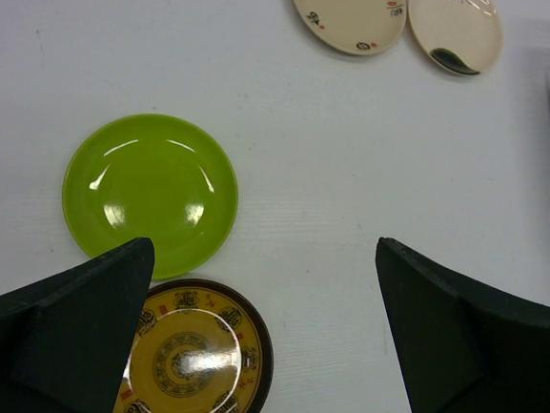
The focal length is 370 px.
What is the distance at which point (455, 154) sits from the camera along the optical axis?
0.458 m

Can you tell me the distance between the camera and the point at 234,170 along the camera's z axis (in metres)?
0.373

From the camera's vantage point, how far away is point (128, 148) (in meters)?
0.338

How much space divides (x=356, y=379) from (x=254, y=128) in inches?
10.84

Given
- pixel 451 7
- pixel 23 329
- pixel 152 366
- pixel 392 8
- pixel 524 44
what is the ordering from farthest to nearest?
pixel 524 44
pixel 451 7
pixel 392 8
pixel 152 366
pixel 23 329

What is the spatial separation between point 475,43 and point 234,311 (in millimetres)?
469

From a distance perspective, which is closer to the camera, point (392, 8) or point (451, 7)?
point (392, 8)

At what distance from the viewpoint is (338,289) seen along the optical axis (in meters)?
0.384

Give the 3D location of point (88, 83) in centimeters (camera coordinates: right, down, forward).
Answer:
(-17.4, -11.5, 34.6)

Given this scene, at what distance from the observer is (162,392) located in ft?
1.040

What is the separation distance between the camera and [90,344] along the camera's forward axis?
0.328 ft

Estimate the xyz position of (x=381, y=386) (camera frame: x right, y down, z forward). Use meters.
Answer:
(0.110, 0.185, 0.380)

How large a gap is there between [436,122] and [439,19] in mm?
148

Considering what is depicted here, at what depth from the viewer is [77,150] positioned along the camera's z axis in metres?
0.318

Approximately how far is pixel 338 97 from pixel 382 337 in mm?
266

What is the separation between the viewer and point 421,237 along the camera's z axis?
1.390 feet

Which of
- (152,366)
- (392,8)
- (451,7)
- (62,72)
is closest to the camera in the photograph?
(152,366)

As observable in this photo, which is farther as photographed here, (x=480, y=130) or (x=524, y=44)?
(x=524, y=44)

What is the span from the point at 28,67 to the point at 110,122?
0.278ft

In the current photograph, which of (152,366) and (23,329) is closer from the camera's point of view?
(23,329)

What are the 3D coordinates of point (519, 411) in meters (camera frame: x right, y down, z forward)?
(0.045, 0.037, 0.067)

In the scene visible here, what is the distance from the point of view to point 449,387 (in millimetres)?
88

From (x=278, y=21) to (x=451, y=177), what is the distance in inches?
10.82
